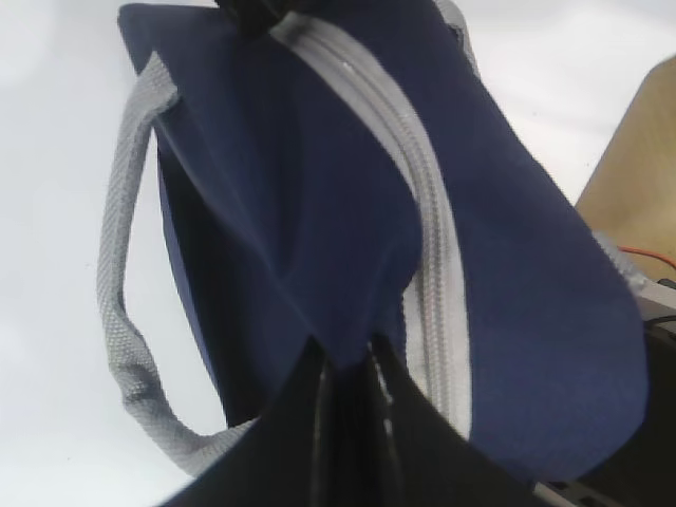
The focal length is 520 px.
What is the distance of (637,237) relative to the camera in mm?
1062

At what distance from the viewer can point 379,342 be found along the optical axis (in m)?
0.110

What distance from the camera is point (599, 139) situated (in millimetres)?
403

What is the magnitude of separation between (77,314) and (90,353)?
0.101 ft

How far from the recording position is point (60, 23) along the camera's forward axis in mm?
395

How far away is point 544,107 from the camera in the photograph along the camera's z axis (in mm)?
406

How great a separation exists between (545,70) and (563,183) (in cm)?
9.0

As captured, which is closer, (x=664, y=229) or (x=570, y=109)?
(x=570, y=109)

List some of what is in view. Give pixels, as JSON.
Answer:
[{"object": "zipper", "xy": [423, 211]}, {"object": "tan board", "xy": [633, 158]}]

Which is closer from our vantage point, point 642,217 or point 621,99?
point 621,99

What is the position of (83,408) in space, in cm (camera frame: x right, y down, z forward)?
(-18.8, 12.8, 38.9)

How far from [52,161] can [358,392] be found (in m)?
0.387

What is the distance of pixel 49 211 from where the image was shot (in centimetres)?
40.0

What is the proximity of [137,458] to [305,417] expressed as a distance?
1.185 ft

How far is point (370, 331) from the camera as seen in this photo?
11.5cm

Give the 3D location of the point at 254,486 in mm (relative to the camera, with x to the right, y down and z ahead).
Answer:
(-10, 30, 64)

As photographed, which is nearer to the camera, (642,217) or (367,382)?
(367,382)

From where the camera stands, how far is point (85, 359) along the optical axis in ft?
1.287
